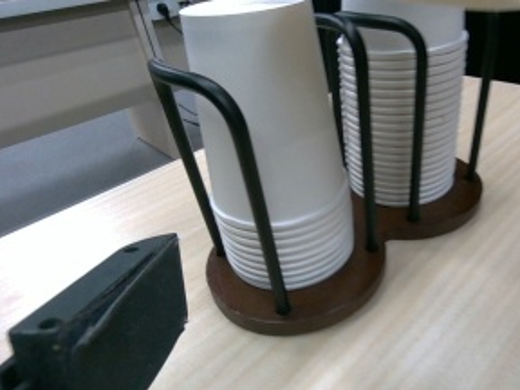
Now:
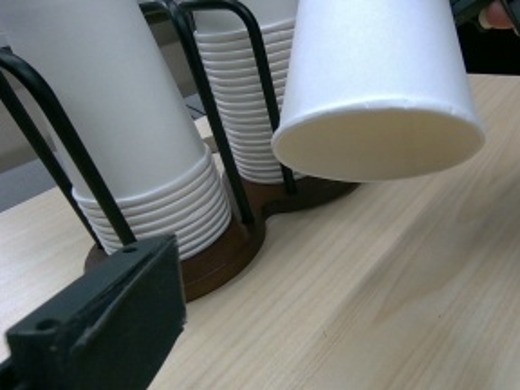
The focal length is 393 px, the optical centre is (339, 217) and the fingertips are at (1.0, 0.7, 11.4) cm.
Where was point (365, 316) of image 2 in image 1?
[512, 382]
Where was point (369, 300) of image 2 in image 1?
[513, 363]
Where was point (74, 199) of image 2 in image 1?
[211, 210]
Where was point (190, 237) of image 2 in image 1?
[320, 264]
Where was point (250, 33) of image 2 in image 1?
[417, 55]
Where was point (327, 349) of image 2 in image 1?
out of view
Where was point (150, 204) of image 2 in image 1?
[295, 231]
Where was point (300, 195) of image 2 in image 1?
[422, 223]
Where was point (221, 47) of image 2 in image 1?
[384, 66]
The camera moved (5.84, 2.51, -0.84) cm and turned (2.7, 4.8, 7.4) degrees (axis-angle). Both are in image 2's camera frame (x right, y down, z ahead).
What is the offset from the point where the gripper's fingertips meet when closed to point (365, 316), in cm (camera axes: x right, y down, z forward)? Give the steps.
Match in image 1: (512, 382)
Lens distortion: small
With the camera's turn undone = (512, 382) rotated by (-2.7, -4.8, -7.4) degrees = (497, 377)
Parallax in x = 497 - 365 = 132 px
Pixels from centre = 497 - 339 = 158 px
Depth = (focal length * move right - pixels from centre * move ahead) / parallax = (393 * 5.84 - 158 * (-0.84)) / 132 = (2295.12 - (-132.72)) / 132 = 2427.84 / 132 = 18.4 cm
Right of the camera = (x - centre x) * depth / focal length = (365 - 339) * 18.4 / 393 = 1.2 cm
Down from the camera = (y - centre y) * depth / focal length = (316 - 217) * 18.4 / 393 = 4.6 cm
From the fingertips = (right, down, depth) - fingertips = (1.2, 4.6, 18.4) - (1.0, 0.7, 11.4) = (0.2, 3.9, 7.0) cm
Between the fingers? no
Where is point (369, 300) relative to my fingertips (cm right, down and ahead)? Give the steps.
Match in image 1: (513, 363)
Lens distortion: small
With the camera's turn undone = (513, 363) rotated by (-2.7, -4.8, -7.4) degrees = (496, 358)
Parallax in x = 496 - 369 = 127 px
Pixels from centre = 496 - 339 = 157 px
Depth = (focal length * move right - pixels from centre * move ahead) / parallax = (393 * 5.84 - 157 * (-0.84)) / 127 = (2295.12 - (-131.88)) / 127 = 2427 / 127 = 19.1 cm
Right of the camera = (x - centre x) * depth / focal length = (369 - 339) * 19.1 / 393 = 1.5 cm
Down from the camera = (y - centre y) * depth / focal length = (300 - 217) * 19.1 / 393 = 4.0 cm
From the fingertips = (right, down, depth) - fingertips = (1.5, 4.0, 19.1) - (1.0, 0.7, 11.4) = (0.5, 3.3, 7.7) cm
Between the fingers? no
